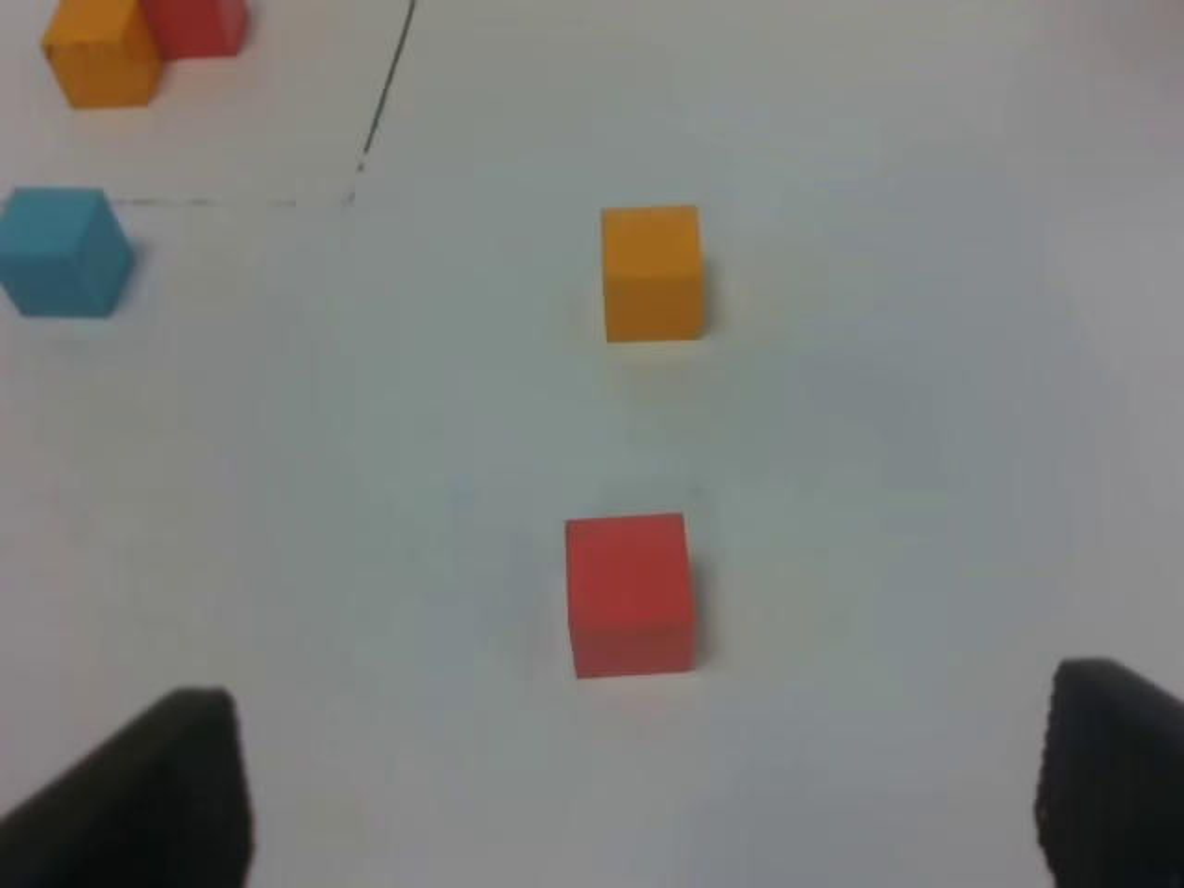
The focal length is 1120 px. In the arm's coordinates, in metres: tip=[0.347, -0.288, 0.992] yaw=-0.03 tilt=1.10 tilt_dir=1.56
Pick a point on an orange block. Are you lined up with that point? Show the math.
Orange block: pixel (652, 272)
Where the gripper would land, going straight down: below the image
Error right in the image ≈ 0.024 m
Error up in the image ≈ 0.272 m
Image right, in the arm's axes = (cos(yaw), sin(yaw)) = (cos(-0.03), sin(-0.03)) = (1.000, -0.030)
Image up, in the arm's axes = (-sin(yaw), cos(yaw)) = (0.030, 1.000)
Move = error right × image right + error up × image up = 0.024 × (1.000, -0.030) + 0.272 × (0.030, 1.000) = (0.032, 0.271) m
Goal = tip + move = (0.347, -0.288) + (0.032, 0.271) = (0.379, -0.017) m
Length of the move = √(0.032² + 0.271²) = 0.273 m
Lined up (within 0.02 m)? 0.273 ≥ 0.02, so no
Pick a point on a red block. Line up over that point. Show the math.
Red block: pixel (629, 592)
Where the gripper would land, going straight down: below the image
Error right in the image ≈ 0.010 m
Error up in the image ≈ 0.133 m
Image right, in the arm's axes = (cos(yaw), sin(yaw)) = (cos(-0.03), sin(-0.03)) = (1.000, -0.030)
Image up, in the arm's axes = (-sin(yaw), cos(yaw)) = (0.030, 1.000)
Move = error right × image right + error up × image up = 0.010 × (1.000, -0.030) + 0.133 × (0.030, 1.000) = (0.014, 0.133) m
Goal = tip + move = (0.347, -0.288) + (0.014, 0.133) = (0.361, -0.155) m
Length of the move = √(0.014² + 0.133²) = 0.134 m
Lined up to begin with (within 0.02 m)? 0.134 ≥ 0.02, so no
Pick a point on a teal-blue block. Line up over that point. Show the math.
Teal-blue block: pixel (65, 250)
Where the gripper would land, going straight down: below the image
Error right in the image ≈ -0.200 m
Error up in the image ≈ 0.286 m
Image right, in the arm's axes = (cos(yaw), sin(yaw)) = (cos(-0.03), sin(-0.03)) = (1.000, -0.030)
Image up, in the arm's axes = (-sin(yaw), cos(yaw)) = (0.030, 1.000)
Move = error right × image right + error up × image up = -0.200 × (1.000, -0.030) + 0.286 × (0.030, 1.000) = (-0.191, 0.292) m
Goal = tip + move = (0.347, -0.288) + (-0.191, 0.292) = (0.156, 0.004) m
Length of the move = √((-0.191)² + 0.292²) = 0.349 m
Lined up to begin with (within 0.02 m)? 0.349 ≥ 0.02, so no
